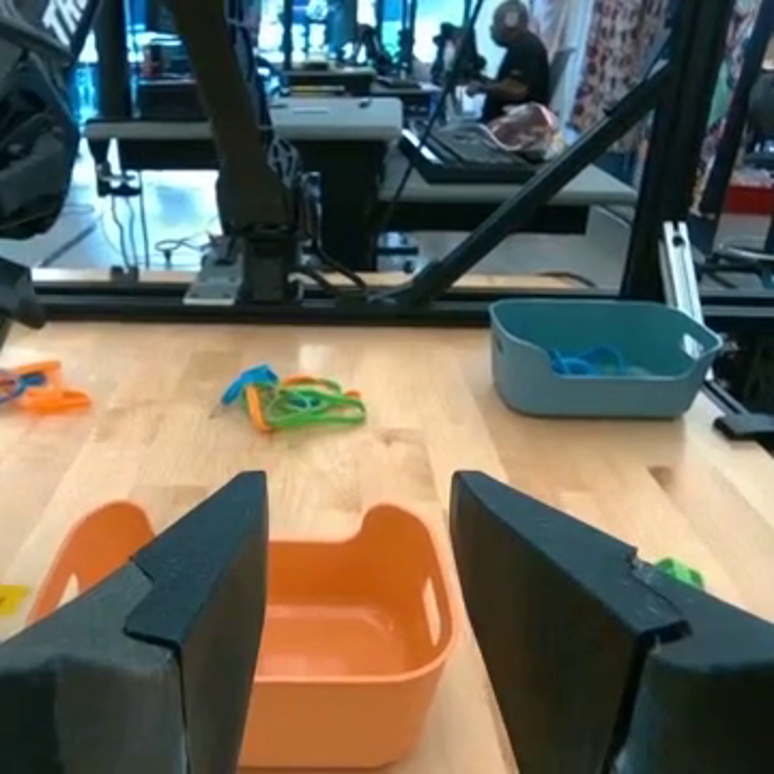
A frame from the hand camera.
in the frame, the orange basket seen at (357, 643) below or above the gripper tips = below
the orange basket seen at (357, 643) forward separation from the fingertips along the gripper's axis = 159 mm
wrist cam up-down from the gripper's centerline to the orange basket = 157 mm down
